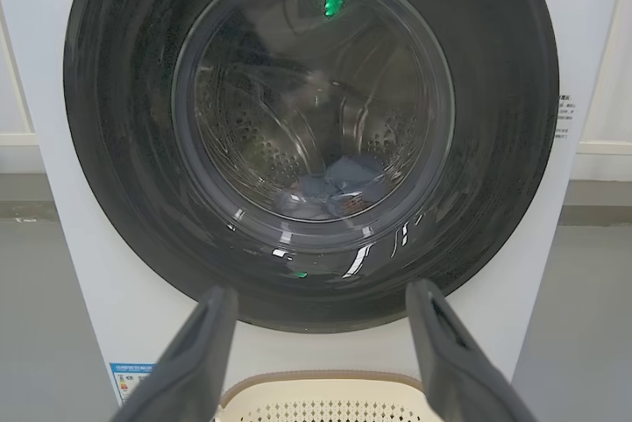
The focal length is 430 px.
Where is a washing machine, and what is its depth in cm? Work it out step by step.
Location: (309, 72)
Opposite edges: (43, 155), (572, 155)
Span in the image = 572 - 43 = 529 px
Actual span ≈ 55.4 cm
Depth = focal length · actual span / span in the image = 430 · 55.4 / 529 = 45.0 cm
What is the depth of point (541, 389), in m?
0.70
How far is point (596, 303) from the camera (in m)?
0.93
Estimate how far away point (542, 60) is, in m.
0.38
